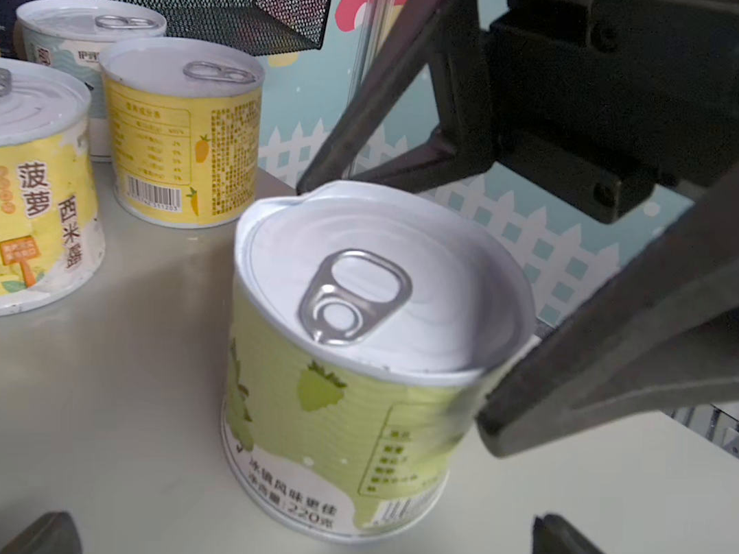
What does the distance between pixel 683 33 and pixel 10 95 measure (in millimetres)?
195

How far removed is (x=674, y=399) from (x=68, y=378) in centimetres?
16.0

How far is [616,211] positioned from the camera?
15.0 centimetres

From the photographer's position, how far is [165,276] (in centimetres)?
18.4

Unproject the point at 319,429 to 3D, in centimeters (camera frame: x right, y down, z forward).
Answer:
(-1.2, 3.1, 10.0)

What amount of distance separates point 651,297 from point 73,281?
0.177m

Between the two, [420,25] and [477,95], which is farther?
[477,95]

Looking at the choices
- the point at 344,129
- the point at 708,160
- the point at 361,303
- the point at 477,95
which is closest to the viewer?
the point at 361,303

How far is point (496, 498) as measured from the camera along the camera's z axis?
14.8 cm

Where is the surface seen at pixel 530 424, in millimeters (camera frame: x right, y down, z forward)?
(29, 25, 90)

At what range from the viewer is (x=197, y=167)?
0.196 metres

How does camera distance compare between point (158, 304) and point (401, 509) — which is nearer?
point (401, 509)

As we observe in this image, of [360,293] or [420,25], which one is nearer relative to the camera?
[360,293]

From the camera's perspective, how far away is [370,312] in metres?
0.102

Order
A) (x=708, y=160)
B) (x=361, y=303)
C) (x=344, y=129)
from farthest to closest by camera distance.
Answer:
1. (x=344, y=129)
2. (x=708, y=160)
3. (x=361, y=303)

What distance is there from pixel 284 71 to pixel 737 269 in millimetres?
836

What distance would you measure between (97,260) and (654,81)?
0.619 ft

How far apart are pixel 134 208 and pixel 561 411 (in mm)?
195

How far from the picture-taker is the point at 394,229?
13.1 cm

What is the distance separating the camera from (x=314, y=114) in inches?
36.36

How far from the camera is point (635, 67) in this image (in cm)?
12.2

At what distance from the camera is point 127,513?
0.111 metres

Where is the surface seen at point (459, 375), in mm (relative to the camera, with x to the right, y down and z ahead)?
(17, 18, 95)
